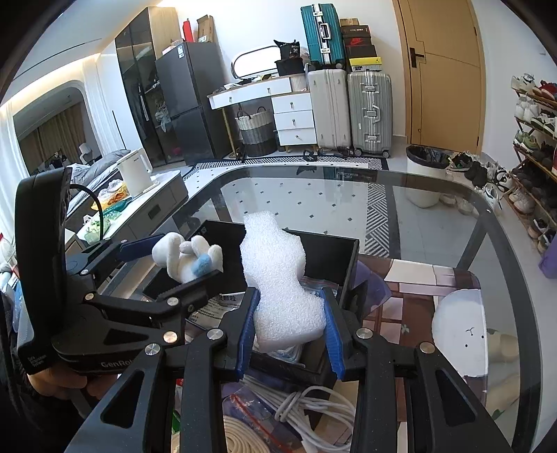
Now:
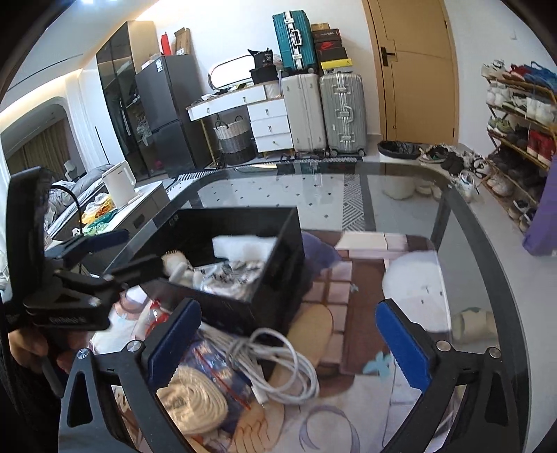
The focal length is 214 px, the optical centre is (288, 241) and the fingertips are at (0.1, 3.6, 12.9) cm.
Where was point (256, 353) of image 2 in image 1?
[307, 407]
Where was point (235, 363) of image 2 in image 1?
[285, 418]
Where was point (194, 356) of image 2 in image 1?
[229, 400]
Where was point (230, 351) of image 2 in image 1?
[283, 408]
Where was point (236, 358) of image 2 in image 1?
[287, 414]
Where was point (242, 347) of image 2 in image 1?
[294, 403]
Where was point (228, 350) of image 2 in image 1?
[280, 407]
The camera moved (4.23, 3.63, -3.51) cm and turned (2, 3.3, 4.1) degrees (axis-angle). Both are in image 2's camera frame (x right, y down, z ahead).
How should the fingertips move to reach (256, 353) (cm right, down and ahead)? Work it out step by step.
In image 1: (307, 407)
Lens distortion: too large to triangulate
Depth: about 15.6 cm
Right of the camera: about -2.7 cm
Down from the camera: about 9.1 cm
From the fingertips = (right, down, depth) - fingertips = (-2.7, 9.1, 15.6) - (0.1, 3.6, 12.9) = (-2.8, 5.5, 2.7) cm
Would closing now pinch that exact spot? no
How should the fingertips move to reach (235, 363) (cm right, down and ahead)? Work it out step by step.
In image 1: (285, 418)
Lens distortion: too large to triangulate
Depth: about 15.0 cm
Right of the camera: about -4.3 cm
Down from the camera: about 9.9 cm
From the fingertips = (right, down, depth) - fingertips = (-4.3, 9.9, 15.0) - (0.1, 3.6, 12.9) = (-4.4, 6.3, 2.1) cm
Would closing now pinch that exact spot? no
